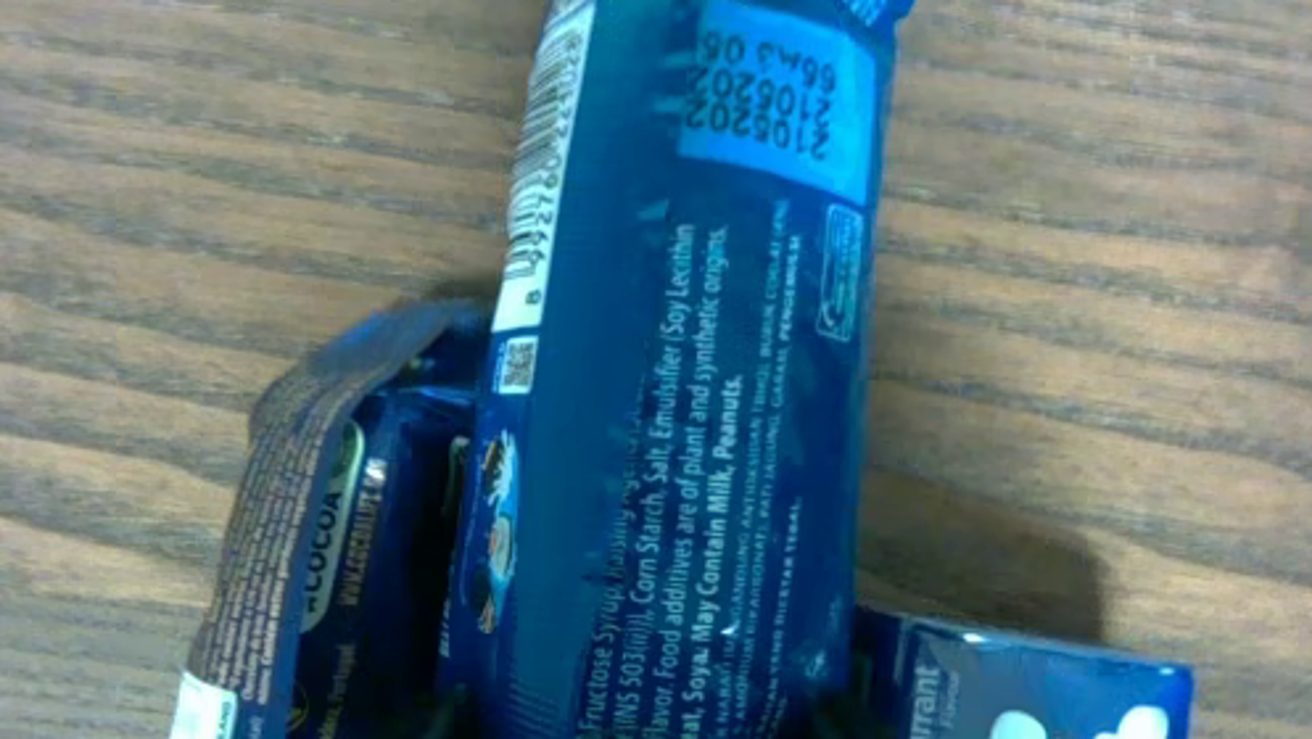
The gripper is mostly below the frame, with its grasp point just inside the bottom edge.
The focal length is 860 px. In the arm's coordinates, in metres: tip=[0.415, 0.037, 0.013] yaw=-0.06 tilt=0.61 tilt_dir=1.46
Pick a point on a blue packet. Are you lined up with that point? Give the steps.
Blue packet: pixel (650, 634)
Where the gripper would land if it went straight down: (620, 736)
Offset right in the picture ~ 0.002 m
Offset up in the picture ~ 0.012 m
Picture right, in the arm's axes = (cos(yaw), sin(yaw)) = (cos(-0.06), sin(-0.06)) = (0.998, -0.060)
Picture up, in the arm's axes = (-sin(yaw), cos(yaw)) = (0.060, 0.998)
Move = offset right * picture right + offset up * picture up = 0.002 * (0.998, -0.060) + 0.012 * (0.060, 0.998) = (0.003, 0.012) m
Target = tip + move = (0.415, 0.037) + (0.003, 0.012) = (0.418, 0.049) m
Distance to move = sqrt(0.003**2 + 0.012**2) = 0.012 m
Lined up (within 0.02 m)? 0.012 < 0.02, so yes
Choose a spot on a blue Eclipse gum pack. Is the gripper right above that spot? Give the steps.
Blue Eclipse gum pack: pixel (1041, 721)
Where the gripper would land if it went straight down: (620, 736)
Offset right in the picture ~ 0.048 m
Offset up in the picture ~ 0.002 m
Picture right, in the arm's axes = (cos(yaw), sin(yaw)) = (cos(-0.06), sin(-0.06)) = (0.998, -0.060)
Picture up, in the arm's axes = (-sin(yaw), cos(yaw)) = (0.060, 0.998)
Move = offset right * picture right + offset up * picture up = 0.048 * (0.998, -0.060) + 0.002 * (0.060, 0.998) = (0.048, -0.001) m
Target = tip + move = (0.415, 0.037) + (0.048, -0.001) = (0.463, 0.036) m
Distance to move = sqrt(0.048**2 + (-0.001)**2) = 0.048 m
Lined up (within 0.02 m)? 0.048 >= 0.02, so no
